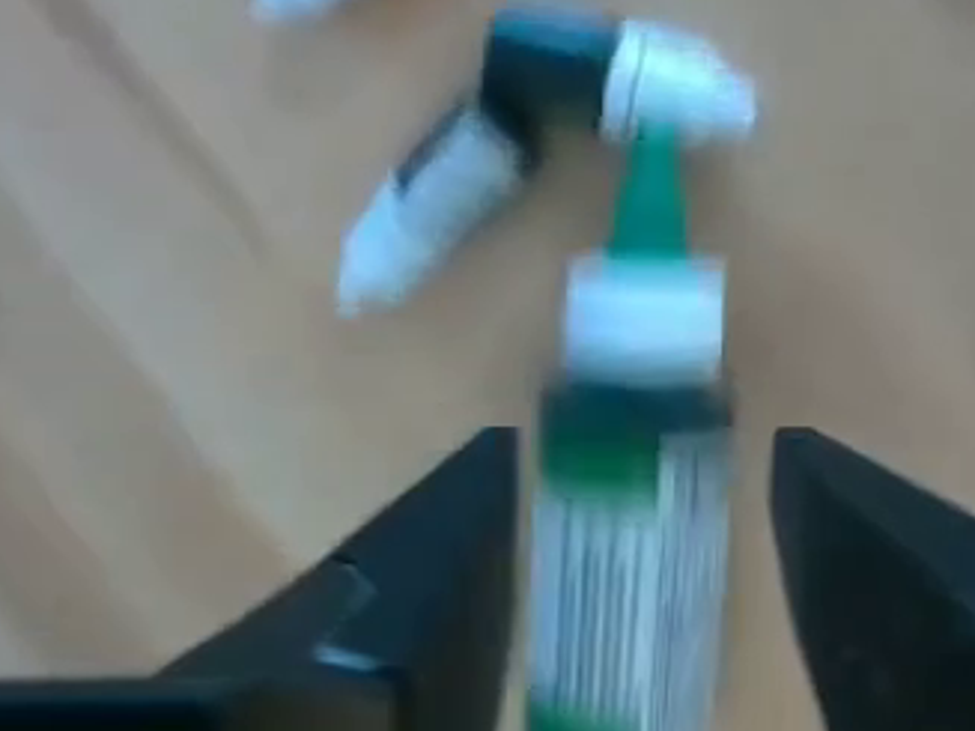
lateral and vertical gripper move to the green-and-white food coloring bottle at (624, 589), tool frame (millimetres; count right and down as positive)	-3, 42
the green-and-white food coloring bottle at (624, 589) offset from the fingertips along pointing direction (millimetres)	38
